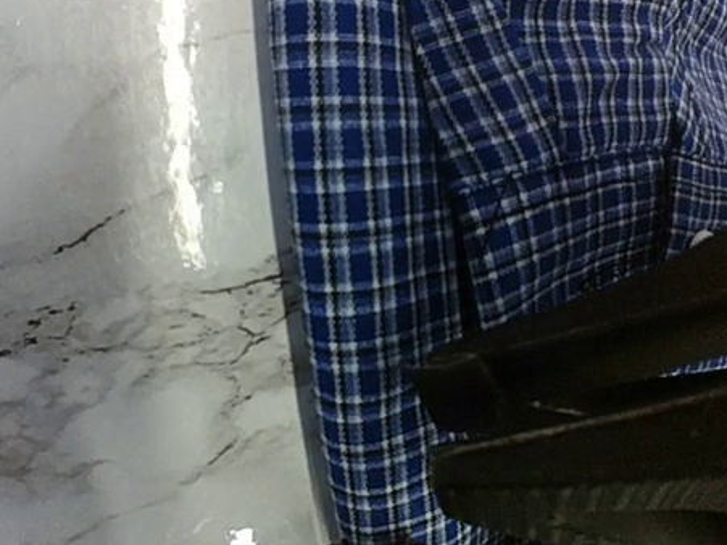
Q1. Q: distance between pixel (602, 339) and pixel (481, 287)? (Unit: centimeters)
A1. 2.7 centimeters

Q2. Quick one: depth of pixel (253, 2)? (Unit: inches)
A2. 3.0 inches

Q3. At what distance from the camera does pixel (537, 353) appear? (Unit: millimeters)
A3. 66 millimeters

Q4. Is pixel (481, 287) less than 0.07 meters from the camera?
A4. no

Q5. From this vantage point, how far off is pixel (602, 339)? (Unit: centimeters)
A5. 6.3 centimeters

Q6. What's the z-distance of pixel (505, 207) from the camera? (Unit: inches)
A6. 3.4 inches

